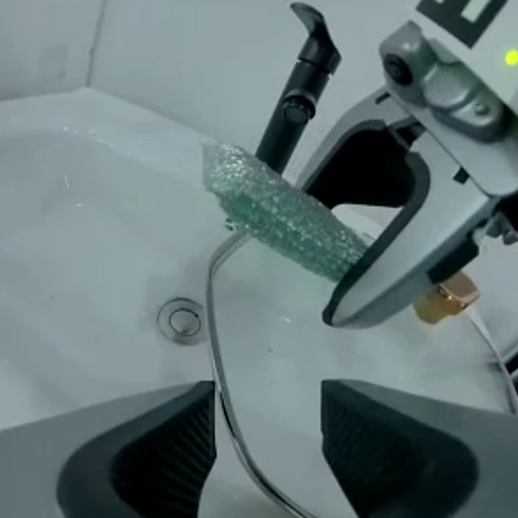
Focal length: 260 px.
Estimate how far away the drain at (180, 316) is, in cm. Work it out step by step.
Physical size ≈ 5.4 cm
Edge pixels: (180, 296), (180, 344)
Apparent size = 344 - 296 = 48 px
Distance from the camera = focal length · physical size / apparent size = 260 · 5.4 / 48 = 29.2 cm
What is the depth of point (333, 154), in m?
0.164
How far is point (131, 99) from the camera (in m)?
0.392
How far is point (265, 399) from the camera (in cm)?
25.6
